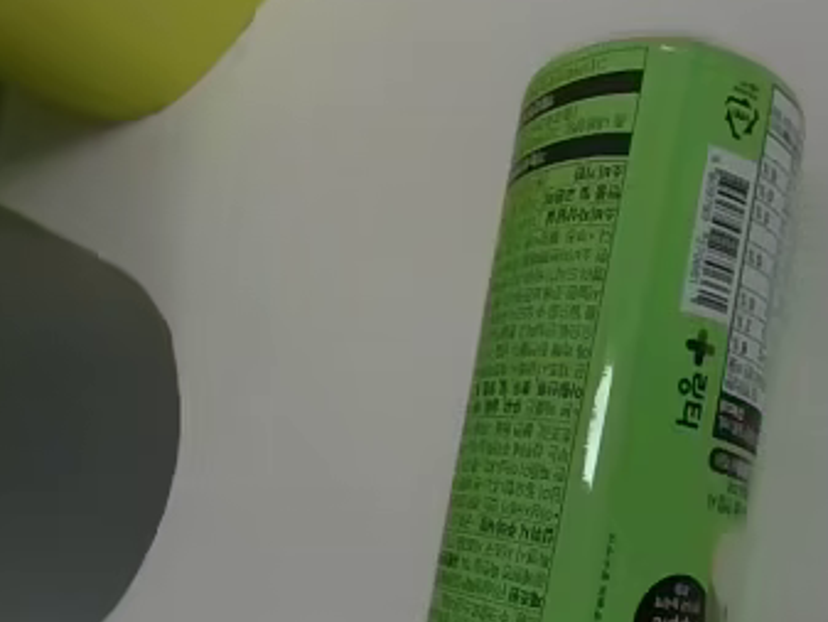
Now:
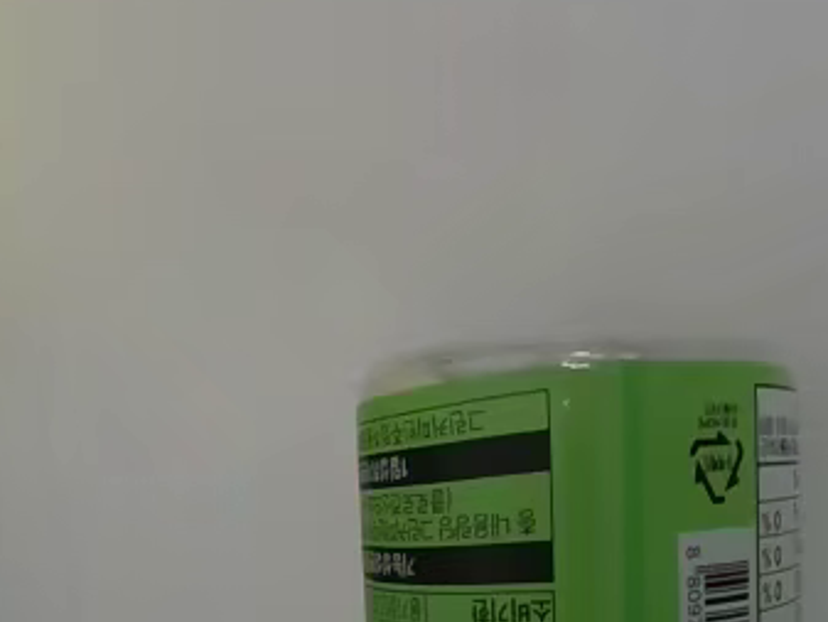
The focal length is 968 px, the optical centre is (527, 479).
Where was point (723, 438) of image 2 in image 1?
[747, 103]
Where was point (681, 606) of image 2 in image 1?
[702, 186]
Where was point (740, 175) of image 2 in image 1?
[802, 35]
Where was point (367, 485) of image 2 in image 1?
[524, 123]
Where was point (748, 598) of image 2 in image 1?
[745, 205]
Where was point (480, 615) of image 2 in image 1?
[579, 175]
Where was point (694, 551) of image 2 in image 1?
[716, 158]
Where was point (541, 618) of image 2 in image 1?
[616, 175]
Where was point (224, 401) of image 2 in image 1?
[410, 180]
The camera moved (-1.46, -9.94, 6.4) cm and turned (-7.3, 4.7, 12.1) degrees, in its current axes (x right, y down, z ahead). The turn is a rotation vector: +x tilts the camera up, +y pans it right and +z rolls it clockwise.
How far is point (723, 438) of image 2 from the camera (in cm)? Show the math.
Same point in image 1: (747, 103)
Lens distortion: small
Without the rotation = (747, 103) rotated by (7.3, -4.7, -12.1) degrees = (576, -73)
Disparity in y = -73 - 438 = -511 px
Pixels from centre = -73 - 479 = -552 px
Depth = (focal length * move down - pixels from centre * move ahead) / disparity = (968 * (-9.94) - (-552) * 6.4) / (-511) = (-9621.92 - (-3532.8)) / (-511) = -6089.12 / (-511) = 11.9 cm
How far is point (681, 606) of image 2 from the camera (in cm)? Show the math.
Same point in image 1: (702, 186)
Lens distortion: small
Without the rotation = (702, 186) rotated by (7.3, -4.7, -12.1) degrees = (547, 26)
Disparity in y = 26 - 606 = -580 px
Pixels from centre = 26 - 479 = -453 px
Depth = (focal length * move down - pixels from centre * move ahead) / disparity = (968 * (-9.94) - (-453) * 6.4) / (-580) = (-9621.92 - (-2899.2)) / (-580) = -6722.72 / (-580) = 11.6 cm
